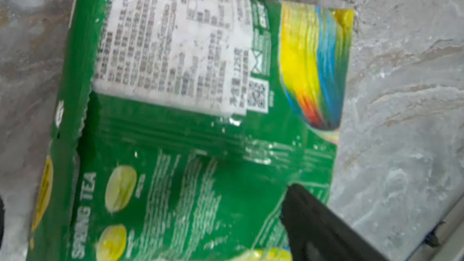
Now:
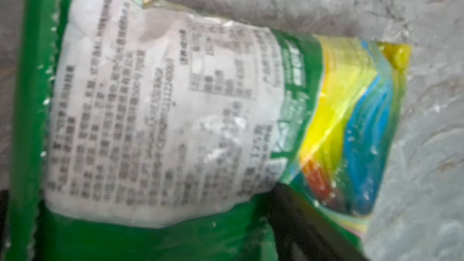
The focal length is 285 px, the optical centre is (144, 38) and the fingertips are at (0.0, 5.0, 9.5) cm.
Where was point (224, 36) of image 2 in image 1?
out of view
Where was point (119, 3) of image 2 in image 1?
out of view
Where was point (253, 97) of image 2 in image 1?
[231, 29]
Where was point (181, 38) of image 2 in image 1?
out of view
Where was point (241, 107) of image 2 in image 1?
[223, 34]
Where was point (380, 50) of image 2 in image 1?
[330, 14]
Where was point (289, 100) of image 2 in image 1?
[258, 35]
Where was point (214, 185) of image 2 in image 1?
[206, 85]
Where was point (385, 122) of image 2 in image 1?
[330, 59]
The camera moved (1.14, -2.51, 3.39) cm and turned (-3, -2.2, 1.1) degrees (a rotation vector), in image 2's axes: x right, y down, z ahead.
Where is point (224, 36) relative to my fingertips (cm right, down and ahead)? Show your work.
Same point in image 1: out of view, so can't triangulate
Estimated depth ≈ 8.3 cm
Right of the camera = (x - centre x) * depth / focal length = (224 - 144) * 8.3 / 285 = 2.3 cm
Down from the camera = (y - centre y) * depth / focal length = (36 - 38) * 8.3 / 285 = -0.1 cm
From the fingertips = (right, down, depth) - fingertips = (2.3, -0.1, 8.3) - (0.0, 5.0, 9.5) = (2.3, -5.1, -1.2) cm
Between the fingers? no
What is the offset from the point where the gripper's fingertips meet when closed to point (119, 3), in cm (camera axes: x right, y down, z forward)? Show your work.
Same point in image 1: out of view, so can't triangulate
Estimated depth ≈ 7.8 cm
Right of the camera = (x - centre x) * depth / focal length = (119 - 144) * 7.8 / 285 = -0.7 cm
Down from the camera = (y - centre y) * depth / focal length = (3 - 38) * 7.8 / 285 = -1.0 cm
From the fingertips = (right, down, depth) - fingertips = (-0.7, -1.0, 7.8) - (0.0, 5.0, 9.5) = (-0.7, -6.0, -1.7) cm
Between the fingers? no
